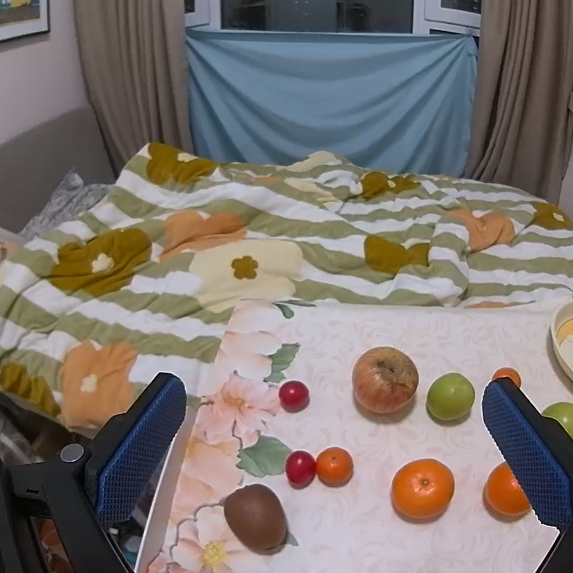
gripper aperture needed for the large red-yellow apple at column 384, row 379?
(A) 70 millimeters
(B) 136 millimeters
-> (A)
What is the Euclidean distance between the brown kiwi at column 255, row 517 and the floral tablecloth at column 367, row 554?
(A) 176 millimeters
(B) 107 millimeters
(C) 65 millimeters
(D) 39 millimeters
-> (B)
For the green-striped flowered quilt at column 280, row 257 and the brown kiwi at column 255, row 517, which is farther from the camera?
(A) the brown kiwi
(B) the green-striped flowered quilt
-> (B)
